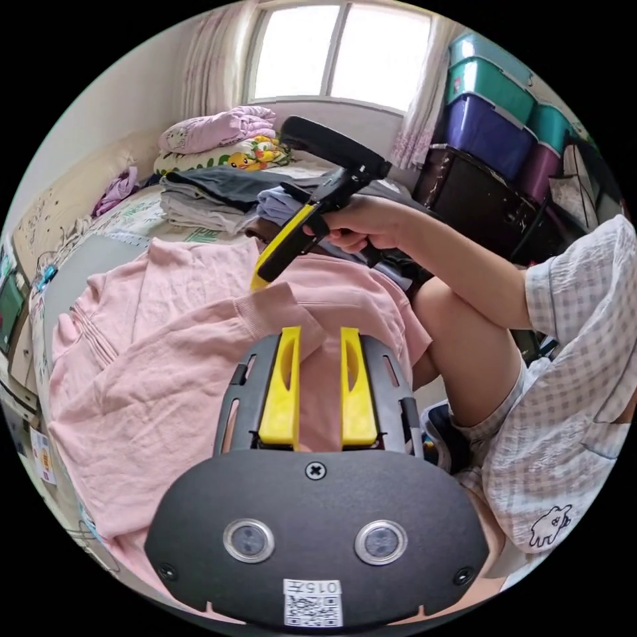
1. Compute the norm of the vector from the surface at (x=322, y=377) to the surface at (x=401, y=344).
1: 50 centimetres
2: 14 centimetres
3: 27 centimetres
2
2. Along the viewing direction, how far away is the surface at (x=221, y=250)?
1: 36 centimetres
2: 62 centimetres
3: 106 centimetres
1
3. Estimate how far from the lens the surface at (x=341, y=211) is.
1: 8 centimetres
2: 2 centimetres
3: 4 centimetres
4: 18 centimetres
4
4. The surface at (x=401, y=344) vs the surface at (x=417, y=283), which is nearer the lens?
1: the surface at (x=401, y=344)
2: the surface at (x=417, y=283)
1
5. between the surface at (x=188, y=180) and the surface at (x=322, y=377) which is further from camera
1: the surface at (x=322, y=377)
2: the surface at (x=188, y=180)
2
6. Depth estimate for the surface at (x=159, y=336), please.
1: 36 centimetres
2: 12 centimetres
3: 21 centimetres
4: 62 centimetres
3
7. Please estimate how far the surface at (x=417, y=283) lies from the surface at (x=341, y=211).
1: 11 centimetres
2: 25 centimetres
2
